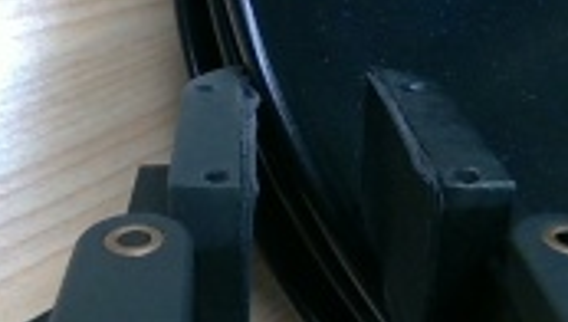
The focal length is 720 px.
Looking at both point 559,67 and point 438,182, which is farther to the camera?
point 559,67

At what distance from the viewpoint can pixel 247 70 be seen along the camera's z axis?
98mm

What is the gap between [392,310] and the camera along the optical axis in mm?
90

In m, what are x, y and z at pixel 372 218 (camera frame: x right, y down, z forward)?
(0.012, 0.007, 0.097)

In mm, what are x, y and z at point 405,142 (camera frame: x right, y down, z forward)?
(14, -2, 84)

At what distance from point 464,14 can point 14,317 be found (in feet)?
0.42

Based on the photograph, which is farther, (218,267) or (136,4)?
(136,4)

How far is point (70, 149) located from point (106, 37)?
0.03 meters

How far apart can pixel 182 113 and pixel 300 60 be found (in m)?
0.05

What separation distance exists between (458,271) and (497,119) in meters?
0.11

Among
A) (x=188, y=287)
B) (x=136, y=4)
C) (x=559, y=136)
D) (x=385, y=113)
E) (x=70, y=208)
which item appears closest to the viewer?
(x=188, y=287)

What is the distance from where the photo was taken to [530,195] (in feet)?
0.59

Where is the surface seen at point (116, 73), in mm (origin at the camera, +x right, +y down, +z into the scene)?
(-35, -18, 146)

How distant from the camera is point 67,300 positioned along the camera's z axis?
6.2 centimetres

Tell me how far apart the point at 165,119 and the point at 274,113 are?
5.9 cm

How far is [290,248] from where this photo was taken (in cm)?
10.2

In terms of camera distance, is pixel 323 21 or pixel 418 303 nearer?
pixel 418 303

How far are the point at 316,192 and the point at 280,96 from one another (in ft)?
0.04

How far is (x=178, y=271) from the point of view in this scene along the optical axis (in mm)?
66

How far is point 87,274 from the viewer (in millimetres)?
65

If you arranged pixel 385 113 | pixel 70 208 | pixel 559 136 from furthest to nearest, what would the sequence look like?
pixel 559 136, pixel 70 208, pixel 385 113

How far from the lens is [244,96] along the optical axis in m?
0.09

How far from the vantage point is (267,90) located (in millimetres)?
96
